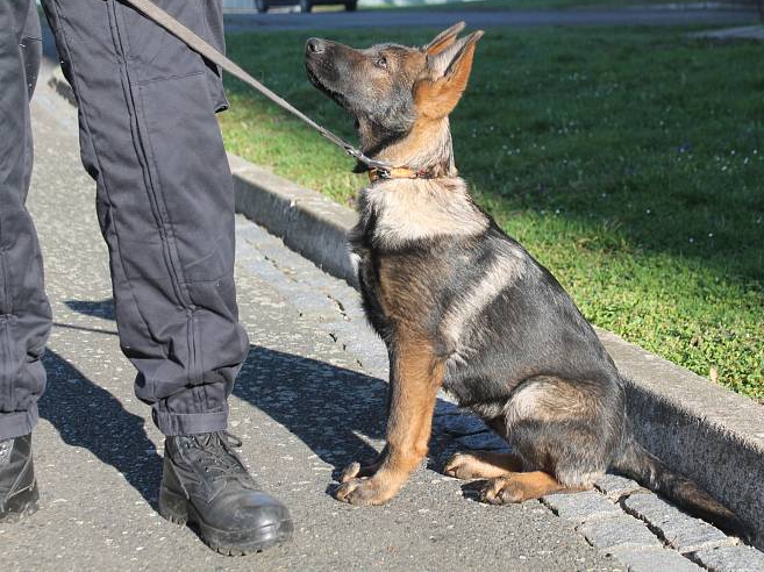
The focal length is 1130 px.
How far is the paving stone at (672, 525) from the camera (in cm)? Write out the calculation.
Edges: (634, 492), (730, 544)
Physical size ≈ 30.1 cm
Size in the image = √((730 − 634)² + (544 − 492)²) = 109 px
Depth = focal length × physical size / size in the image = 1130 × 30.1 / 109 = 312.0 cm
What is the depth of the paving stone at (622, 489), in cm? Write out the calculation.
Edges: (596, 483), (642, 488)
Physical size ≈ 13.9 cm
Size in the image = √((642 − 596)² + (488 − 483)²) = 46 px
Depth = focal length × physical size / size in the image = 1130 × 13.9 / 46 = 341.5 cm
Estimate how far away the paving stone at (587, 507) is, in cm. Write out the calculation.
Edges: (543, 499), (622, 512)
Physical size ≈ 23.1 cm
Size in the image = √((622 − 543)² + (512 − 499)²) = 80 px
Depth = focal length × physical size / size in the image = 1130 × 23.1 / 80 = 326.3 cm
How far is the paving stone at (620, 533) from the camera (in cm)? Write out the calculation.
Edges: (579, 527), (660, 544)
Physical size ≈ 22.9 cm
Size in the image = √((660 − 579)² + (544 − 527)²) = 83 px
Depth = focal length × physical size / size in the image = 1130 × 22.9 / 83 = 311.8 cm
